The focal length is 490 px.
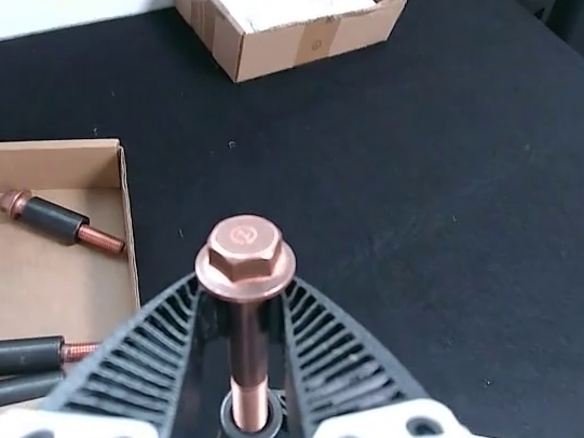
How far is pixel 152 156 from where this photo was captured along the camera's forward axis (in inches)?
15.87

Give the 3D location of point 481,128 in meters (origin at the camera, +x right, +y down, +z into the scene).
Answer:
(0.190, -0.090, 0.486)

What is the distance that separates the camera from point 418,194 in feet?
1.395

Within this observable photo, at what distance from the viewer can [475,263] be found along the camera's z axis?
15.42 inches

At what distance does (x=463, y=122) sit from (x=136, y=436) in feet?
1.556

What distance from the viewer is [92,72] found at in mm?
449

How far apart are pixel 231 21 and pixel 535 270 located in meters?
0.335

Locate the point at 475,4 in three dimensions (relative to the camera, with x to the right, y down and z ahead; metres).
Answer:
(0.235, -0.275, 0.619)

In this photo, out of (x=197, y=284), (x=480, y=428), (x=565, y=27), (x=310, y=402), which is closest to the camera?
(x=310, y=402)

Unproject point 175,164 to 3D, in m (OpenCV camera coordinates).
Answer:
(-0.096, -0.045, 0.402)

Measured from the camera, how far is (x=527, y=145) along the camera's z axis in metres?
0.483

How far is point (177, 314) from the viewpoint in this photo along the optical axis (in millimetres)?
110

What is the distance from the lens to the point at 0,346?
0.281m

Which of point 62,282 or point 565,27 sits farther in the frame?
point 565,27

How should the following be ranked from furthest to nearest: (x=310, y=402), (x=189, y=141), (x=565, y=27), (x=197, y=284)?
(x=565, y=27) → (x=189, y=141) → (x=197, y=284) → (x=310, y=402)

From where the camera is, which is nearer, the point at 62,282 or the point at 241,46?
the point at 62,282

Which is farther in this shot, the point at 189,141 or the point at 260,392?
the point at 189,141

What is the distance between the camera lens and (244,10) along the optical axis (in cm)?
45.0

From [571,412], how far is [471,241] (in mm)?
140

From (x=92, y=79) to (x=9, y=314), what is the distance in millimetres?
232

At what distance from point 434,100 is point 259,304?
0.437 m

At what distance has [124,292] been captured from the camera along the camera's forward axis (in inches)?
12.96

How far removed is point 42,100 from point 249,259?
387 mm
